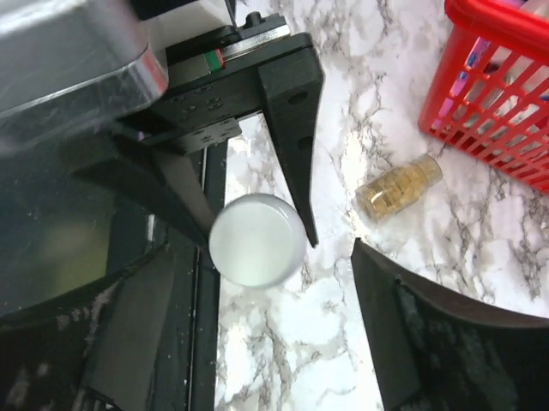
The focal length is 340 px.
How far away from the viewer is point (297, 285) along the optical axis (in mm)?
425

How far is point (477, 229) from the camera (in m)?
0.41

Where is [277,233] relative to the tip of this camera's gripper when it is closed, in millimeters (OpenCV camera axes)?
(6, -8, 0)

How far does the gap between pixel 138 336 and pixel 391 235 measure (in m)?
0.37

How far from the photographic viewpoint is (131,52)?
0.06 metres

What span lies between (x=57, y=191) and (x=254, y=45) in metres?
0.49

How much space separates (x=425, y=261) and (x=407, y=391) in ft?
1.17

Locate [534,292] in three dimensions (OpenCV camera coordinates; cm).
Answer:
(30.3, 10.0, 39.0)

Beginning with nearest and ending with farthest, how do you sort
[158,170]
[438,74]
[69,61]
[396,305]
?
1. [69,61]
2. [396,305]
3. [158,170]
4. [438,74]

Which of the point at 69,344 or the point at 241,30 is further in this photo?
the point at 241,30

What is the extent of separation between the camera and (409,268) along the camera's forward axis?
413 millimetres

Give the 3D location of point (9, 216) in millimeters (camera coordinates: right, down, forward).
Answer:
(-395, 13, 491)

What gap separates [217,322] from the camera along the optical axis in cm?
43.0

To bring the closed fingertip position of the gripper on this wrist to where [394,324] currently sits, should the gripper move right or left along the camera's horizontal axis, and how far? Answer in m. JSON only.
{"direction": "right", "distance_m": 0.040}

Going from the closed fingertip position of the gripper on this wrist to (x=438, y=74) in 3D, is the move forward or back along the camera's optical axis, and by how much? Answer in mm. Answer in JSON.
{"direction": "forward", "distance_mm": 165}

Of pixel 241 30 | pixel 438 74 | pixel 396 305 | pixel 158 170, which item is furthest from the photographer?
pixel 438 74

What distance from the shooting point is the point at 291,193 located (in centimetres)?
17.4

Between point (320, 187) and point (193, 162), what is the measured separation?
0.18 m

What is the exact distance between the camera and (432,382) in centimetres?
7.4

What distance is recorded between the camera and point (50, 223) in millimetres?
481

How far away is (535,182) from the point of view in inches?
15.31

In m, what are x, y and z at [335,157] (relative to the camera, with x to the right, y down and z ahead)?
(0.079, -0.067, 0.452)

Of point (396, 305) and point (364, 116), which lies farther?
point (364, 116)

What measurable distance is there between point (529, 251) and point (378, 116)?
0.25 m

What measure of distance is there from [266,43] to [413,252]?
14.27 inches

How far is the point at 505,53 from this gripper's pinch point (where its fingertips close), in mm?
243

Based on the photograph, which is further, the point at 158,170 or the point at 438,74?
the point at 438,74
